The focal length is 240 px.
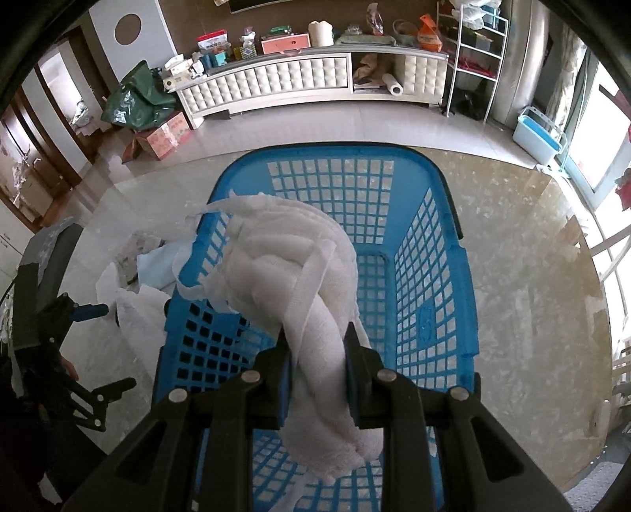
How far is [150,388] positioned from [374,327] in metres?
0.288

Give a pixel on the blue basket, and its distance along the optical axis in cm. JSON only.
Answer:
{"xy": [430, 252], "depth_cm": 16.5}

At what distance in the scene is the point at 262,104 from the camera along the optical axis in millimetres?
1250

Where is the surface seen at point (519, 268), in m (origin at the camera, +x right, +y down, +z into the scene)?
(0.269, 0.000, 0.240)

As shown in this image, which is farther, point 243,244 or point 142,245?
point 142,245

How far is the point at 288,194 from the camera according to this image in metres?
0.210

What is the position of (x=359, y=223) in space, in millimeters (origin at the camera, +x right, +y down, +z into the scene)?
(43, -46, 240)

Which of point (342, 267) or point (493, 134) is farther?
point (493, 134)

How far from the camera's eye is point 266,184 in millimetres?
195

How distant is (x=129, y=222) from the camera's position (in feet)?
1.236

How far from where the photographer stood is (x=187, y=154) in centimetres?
122.4

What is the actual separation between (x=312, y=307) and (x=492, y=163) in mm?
455

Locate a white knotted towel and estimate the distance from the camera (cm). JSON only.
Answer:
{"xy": [292, 276], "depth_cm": 9.6}

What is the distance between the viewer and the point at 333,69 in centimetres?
103.0

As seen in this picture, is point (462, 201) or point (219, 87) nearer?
point (462, 201)

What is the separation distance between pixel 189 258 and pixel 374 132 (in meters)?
1.233

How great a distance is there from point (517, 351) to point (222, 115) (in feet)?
6.354

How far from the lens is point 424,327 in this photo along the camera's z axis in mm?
169

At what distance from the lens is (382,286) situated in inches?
9.95
